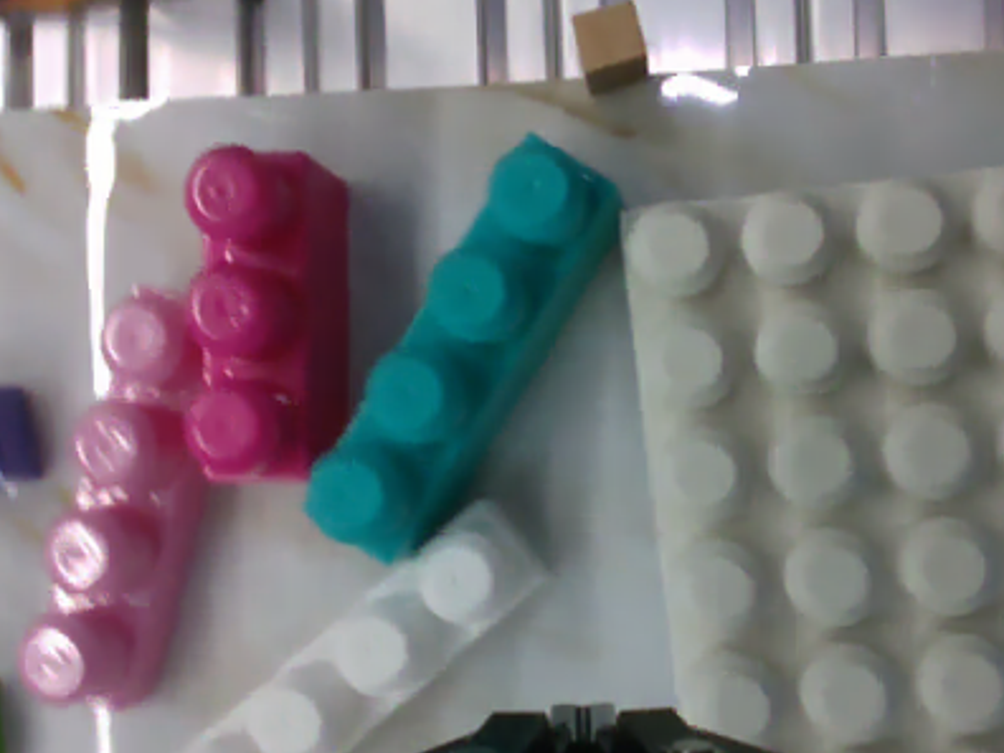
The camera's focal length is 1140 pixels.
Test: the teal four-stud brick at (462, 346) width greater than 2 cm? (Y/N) Y
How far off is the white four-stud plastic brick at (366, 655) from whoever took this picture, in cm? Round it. 33 cm, roughly.
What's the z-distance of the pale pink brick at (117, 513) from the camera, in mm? It's roughly 341 mm from the lens.
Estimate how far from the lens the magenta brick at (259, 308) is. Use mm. It's about 315 mm away.
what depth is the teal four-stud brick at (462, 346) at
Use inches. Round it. The camera is 13 in from the teal four-stud brick at (462, 346).
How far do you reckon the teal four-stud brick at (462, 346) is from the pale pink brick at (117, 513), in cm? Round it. Around 12 cm, point to point.
